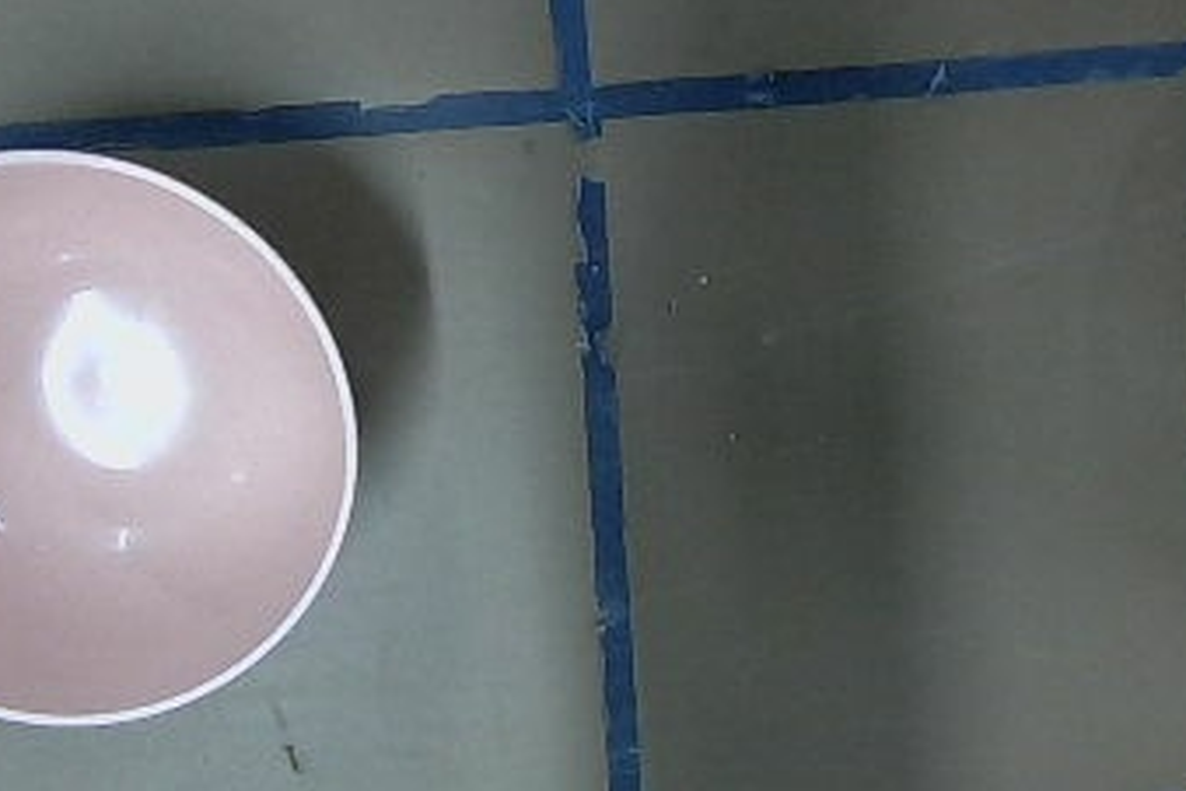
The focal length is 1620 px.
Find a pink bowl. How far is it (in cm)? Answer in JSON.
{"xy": [57, 421], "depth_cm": 46.4}
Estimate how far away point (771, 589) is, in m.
0.494
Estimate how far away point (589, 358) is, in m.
0.477
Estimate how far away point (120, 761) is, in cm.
49.4
